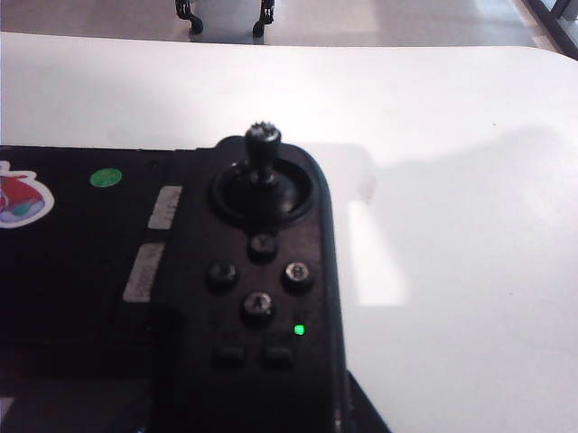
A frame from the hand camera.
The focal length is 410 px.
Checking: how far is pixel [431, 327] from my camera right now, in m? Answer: approx. 0.141 m
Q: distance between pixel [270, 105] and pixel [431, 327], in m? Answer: approx. 0.128 m
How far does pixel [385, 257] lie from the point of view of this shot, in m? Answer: approx. 0.156 m
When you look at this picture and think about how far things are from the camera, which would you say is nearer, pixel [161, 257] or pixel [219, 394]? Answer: pixel [219, 394]
